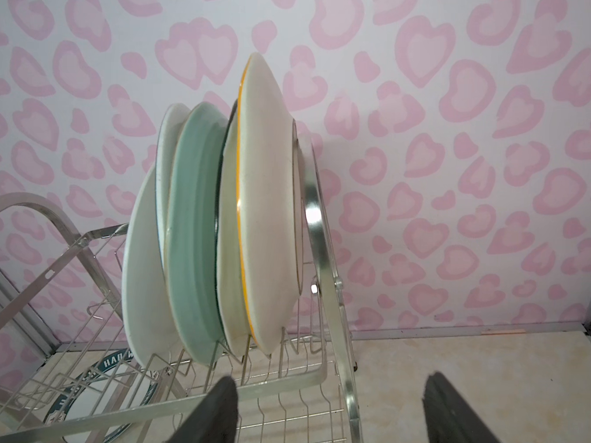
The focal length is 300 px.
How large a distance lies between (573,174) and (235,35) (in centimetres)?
50.8

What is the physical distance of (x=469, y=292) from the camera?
51.3 centimetres

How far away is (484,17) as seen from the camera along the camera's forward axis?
13.04 inches

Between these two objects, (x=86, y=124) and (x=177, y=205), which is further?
(x=86, y=124)

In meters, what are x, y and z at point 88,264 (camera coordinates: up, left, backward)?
(-0.052, 0.263, -0.415)

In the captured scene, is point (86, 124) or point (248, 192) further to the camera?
point (86, 124)

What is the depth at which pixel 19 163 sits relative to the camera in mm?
573

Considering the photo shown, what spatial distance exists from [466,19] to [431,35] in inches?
1.65

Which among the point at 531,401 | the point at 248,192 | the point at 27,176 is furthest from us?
the point at 27,176

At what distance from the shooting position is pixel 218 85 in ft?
1.453

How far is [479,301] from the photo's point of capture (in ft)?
1.699

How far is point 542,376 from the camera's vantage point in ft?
1.390

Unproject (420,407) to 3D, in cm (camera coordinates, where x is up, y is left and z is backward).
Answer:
(-27.1, -19.7, -44.0)

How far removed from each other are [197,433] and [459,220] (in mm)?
482

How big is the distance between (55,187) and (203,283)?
0.557 meters

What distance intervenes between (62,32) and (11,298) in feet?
1.901

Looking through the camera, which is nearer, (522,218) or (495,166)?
(495,166)

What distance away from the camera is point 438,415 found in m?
0.078

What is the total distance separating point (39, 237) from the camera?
0.652m

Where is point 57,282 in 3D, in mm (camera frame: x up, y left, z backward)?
(-124, 512, -709)

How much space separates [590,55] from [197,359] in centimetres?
51.4

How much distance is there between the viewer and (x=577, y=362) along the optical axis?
0.424m

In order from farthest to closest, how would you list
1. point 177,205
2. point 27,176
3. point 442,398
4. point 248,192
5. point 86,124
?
point 27,176
point 86,124
point 177,205
point 248,192
point 442,398
